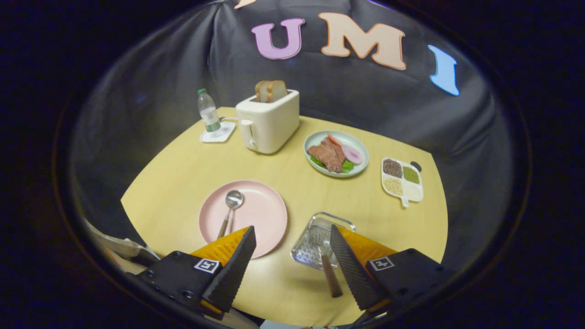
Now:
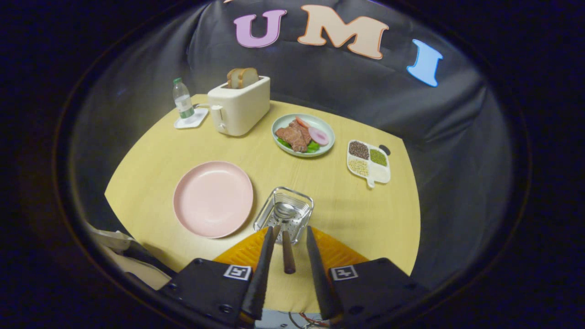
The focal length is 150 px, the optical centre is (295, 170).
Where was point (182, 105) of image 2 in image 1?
[208, 118]
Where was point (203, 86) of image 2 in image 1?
[227, 98]
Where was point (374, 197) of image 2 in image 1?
[408, 217]
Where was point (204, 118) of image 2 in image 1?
[232, 132]
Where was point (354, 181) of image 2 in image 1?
[389, 201]
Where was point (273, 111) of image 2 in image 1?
[302, 127]
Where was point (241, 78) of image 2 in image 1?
[270, 92]
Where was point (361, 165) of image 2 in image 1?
[396, 184]
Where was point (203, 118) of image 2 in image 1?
[230, 132]
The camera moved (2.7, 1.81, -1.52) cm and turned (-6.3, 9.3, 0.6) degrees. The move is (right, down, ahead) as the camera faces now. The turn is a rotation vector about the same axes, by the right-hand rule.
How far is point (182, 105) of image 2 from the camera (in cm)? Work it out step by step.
Match in image 1: (208, 118)
Lens distortion: too large to triangulate
Estimated depth ~ 37.7 cm
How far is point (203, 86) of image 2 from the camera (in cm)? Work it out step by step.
Match in image 1: (227, 98)
Lens distortion: too large to triangulate
Estimated depth ~ 67.6 cm
